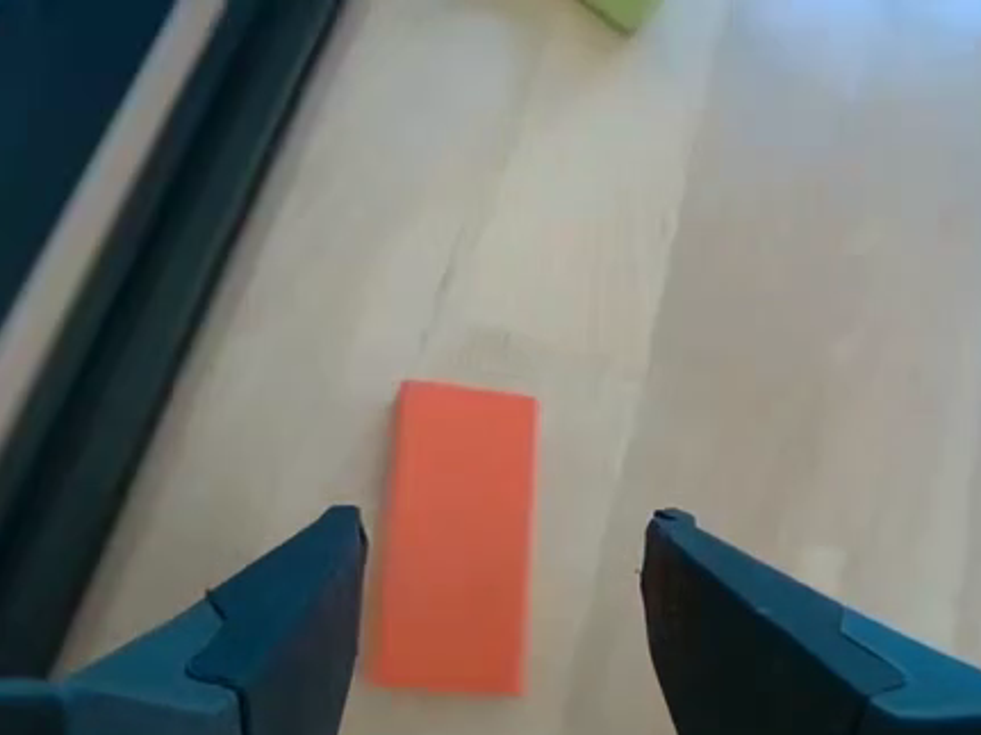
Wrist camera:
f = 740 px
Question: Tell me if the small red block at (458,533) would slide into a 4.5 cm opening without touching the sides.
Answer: Yes.

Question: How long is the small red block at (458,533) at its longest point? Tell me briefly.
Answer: About 6 cm, I think.

